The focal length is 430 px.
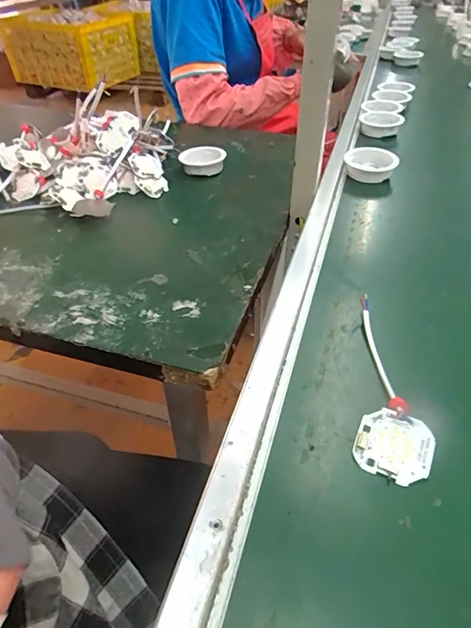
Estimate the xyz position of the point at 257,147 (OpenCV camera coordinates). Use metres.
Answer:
(0.041, -0.301, 0.777)

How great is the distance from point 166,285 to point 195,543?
283 mm

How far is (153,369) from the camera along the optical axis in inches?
15.43

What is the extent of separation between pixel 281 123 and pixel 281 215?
0.597 metres

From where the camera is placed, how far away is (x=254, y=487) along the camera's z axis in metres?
0.272

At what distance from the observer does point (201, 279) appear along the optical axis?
1.565 feet

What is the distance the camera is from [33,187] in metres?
0.606

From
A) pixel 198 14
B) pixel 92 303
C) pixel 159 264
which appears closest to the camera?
pixel 92 303

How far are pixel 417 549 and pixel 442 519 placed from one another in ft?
0.192

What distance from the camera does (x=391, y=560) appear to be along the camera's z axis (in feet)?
2.146

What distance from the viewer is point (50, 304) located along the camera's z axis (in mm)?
442

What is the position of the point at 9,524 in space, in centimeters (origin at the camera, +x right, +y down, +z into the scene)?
(-10.5, 9.8, 19.9)

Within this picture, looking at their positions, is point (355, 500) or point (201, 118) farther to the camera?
point (201, 118)

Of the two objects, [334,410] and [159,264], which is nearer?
[334,410]

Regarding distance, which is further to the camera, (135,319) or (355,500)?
(355,500)

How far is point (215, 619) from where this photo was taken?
219 mm

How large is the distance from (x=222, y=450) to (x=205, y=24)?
83.3cm

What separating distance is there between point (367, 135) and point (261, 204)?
302 millimetres

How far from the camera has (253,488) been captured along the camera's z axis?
0.271m

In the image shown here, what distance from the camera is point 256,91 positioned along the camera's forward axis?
0.873 meters

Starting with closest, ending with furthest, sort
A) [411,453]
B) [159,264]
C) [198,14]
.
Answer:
[411,453], [159,264], [198,14]

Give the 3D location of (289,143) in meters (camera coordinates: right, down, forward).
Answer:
(0.097, -0.309, 0.778)

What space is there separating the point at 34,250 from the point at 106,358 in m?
0.203
